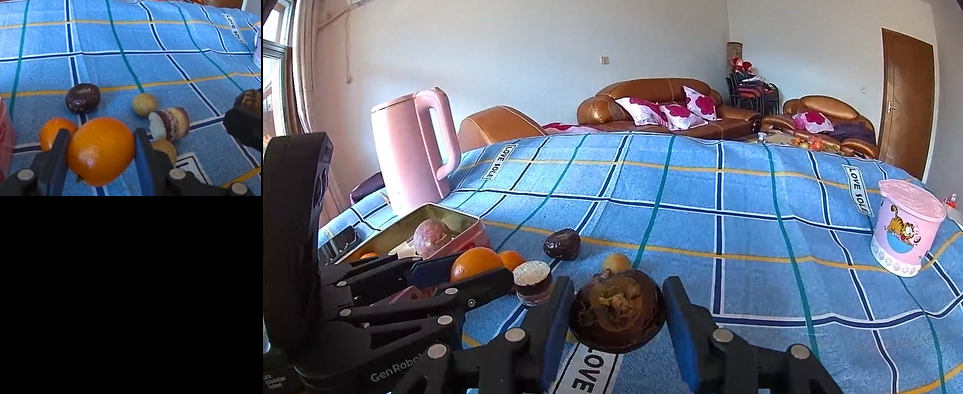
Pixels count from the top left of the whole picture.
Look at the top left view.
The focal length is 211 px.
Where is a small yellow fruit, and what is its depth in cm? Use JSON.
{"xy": [144, 104], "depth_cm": 21.4}
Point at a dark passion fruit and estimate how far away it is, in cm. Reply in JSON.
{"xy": [83, 98], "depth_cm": 21.3}
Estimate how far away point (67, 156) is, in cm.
10.3
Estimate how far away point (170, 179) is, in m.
0.075
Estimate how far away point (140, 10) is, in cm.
39.5
